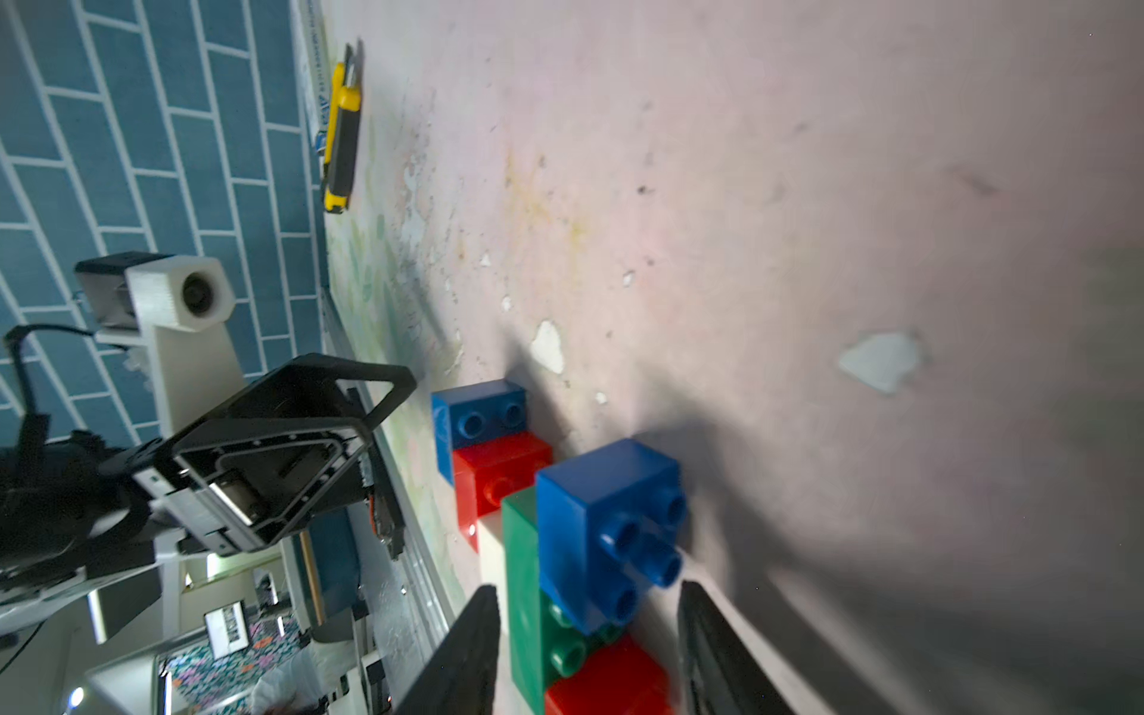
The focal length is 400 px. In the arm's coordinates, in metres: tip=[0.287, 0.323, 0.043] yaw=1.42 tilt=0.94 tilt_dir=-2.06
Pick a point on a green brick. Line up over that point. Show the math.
Green brick: at (521, 587)
Spot straight below the gripper: (578, 598)
Offset right in the image ≈ -0.025 m
Offset up in the image ≈ -0.012 m, ignoring height (the point only appears above the landing spot because of the viewpoint)
Image right, in the arm's axes = (cos(yaw), sin(yaw)) = (cos(1.42), sin(1.42)) = (0.150, 0.989)
Image up, in the arm's axes = (-sin(yaw), cos(yaw)) = (-0.989, 0.150)
Move = offset right × image right + offset up × image up = -0.025 × (0.150, 0.989) + (-0.012) × (-0.989, 0.150) = (0.008, -0.027) m
New position = tip + move = (0.287, 0.323) + (0.008, -0.027) = (0.295, 0.296) m
Distance to move = √(0.008² + (-0.027)²) = 0.028 m
Lined up before moving (within 0.02 m)? 0.028 ≥ 0.02, so no
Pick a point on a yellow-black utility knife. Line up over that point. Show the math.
Yellow-black utility knife: at (342, 137)
Spot straight below the gripper: (578, 598)
Offset right in the image ≈ -0.304 m
Offset up in the image ≈ 0.169 m
Image right, in the arm's axes = (cos(yaw), sin(yaw)) = (cos(1.42), sin(1.42)) = (0.150, 0.989)
Image up, in the arm's axes = (-sin(yaw), cos(yaw)) = (-0.989, 0.150)
Move = offset right × image right + offset up × image up = -0.304 × (0.150, 0.989) + 0.169 × (-0.989, 0.150) = (-0.213, -0.275) m
New position = tip + move = (0.287, 0.323) + (-0.213, -0.275) = (0.074, 0.048) m
Distance to move = √((-0.213)² + (-0.275)²) = 0.348 m
Lined up before moving (within 0.02 m)? 0.348 ≥ 0.02, so no
